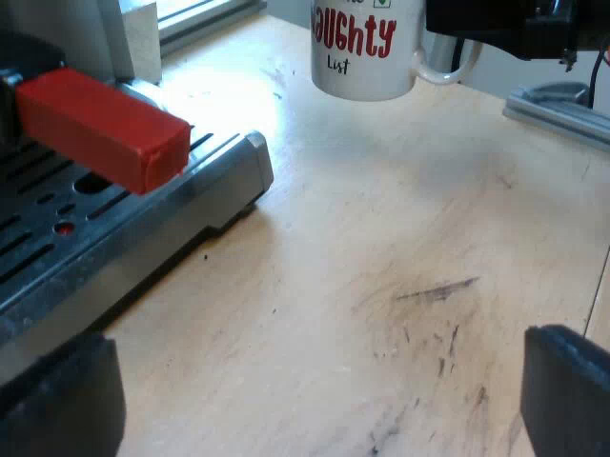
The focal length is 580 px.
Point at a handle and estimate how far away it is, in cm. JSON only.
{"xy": [100, 124], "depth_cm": 15.2}
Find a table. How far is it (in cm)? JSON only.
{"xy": [381, 238], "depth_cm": 43.1}
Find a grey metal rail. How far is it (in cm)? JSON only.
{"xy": [558, 107], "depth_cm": 58.2}
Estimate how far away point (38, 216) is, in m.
0.321
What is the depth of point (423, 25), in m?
0.381
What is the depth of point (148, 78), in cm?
54.0
